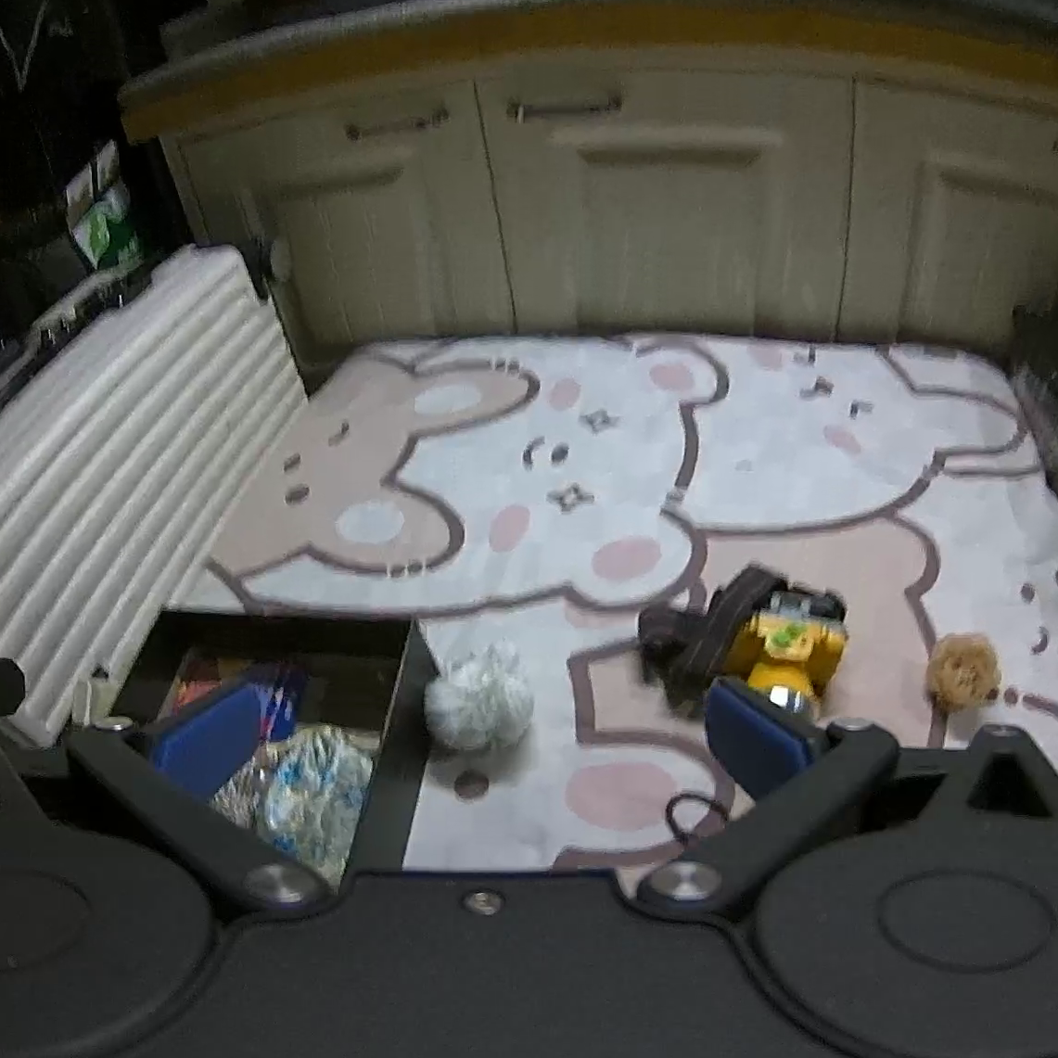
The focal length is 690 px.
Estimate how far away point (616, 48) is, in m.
0.487
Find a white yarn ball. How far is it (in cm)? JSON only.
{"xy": [479, 699], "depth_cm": 38.0}
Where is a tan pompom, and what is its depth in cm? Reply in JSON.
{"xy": [963, 671], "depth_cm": 34.4}
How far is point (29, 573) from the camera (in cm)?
40.5
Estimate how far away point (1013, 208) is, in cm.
48.2
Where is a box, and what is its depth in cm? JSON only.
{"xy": [414, 688], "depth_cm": 39.1}
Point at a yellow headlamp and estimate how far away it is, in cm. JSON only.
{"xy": [771, 637], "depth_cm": 36.5}
